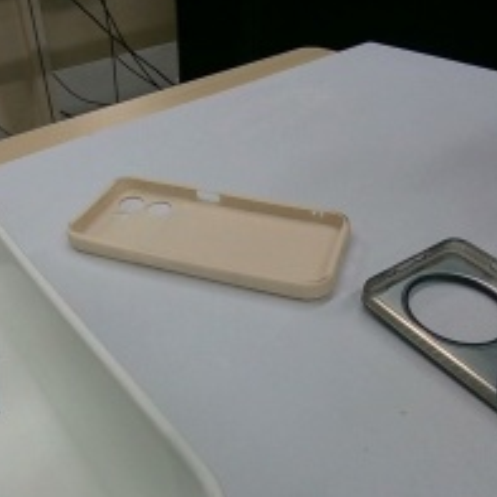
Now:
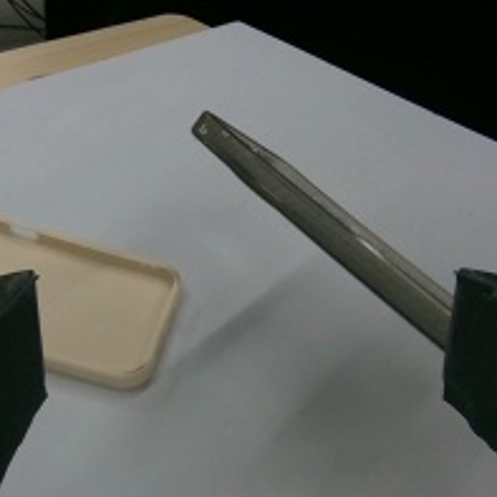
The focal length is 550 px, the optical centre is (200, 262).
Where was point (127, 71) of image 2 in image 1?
[274, 87]
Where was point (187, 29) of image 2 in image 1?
[315, 55]
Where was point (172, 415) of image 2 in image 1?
[355, 317]
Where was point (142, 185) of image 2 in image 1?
[301, 163]
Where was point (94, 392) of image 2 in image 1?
[284, 302]
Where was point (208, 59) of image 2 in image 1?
[345, 71]
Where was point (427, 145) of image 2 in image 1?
out of view
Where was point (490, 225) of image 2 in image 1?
out of view
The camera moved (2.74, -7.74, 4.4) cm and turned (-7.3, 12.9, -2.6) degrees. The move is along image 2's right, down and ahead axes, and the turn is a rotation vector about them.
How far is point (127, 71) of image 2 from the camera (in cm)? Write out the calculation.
In image 1: (274, 87)
Lens distortion: small
Corrected for the turn = (274, 87) rotated by (7.3, -12.9, 2.6) degrees = (160, 8)
Shift in y = 8 - 71 = -63 px
Pixels from centre = 8 - 262 = -254 px
Depth = (focal length × move down - pixels from centre × move ahead) / shift = (550 × (-7.74) - (-254) × 4.4) / (-63) = (-4257 - (-1117.6)) / (-63) = -3139.4 / (-63) = 49.8 cm
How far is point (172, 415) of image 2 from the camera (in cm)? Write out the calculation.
In image 1: (355, 317)
Lens distortion: small
Corrected for the turn = (355, 317) rotated by (7.3, -12.9, 2.6) degrees = (226, 250)
Shift in y = 250 - 415 = -165 px
Pixels from centre = 250 - 262 = -12 px
Depth = (focal length × move down - pixels from centre × move ahead) / shift = (550 × (-7.74) - (-12) × 4.4) / (-165) = (-4257 - (-52.8)) / (-165) = -4204.2 / (-165) = 25.5 cm
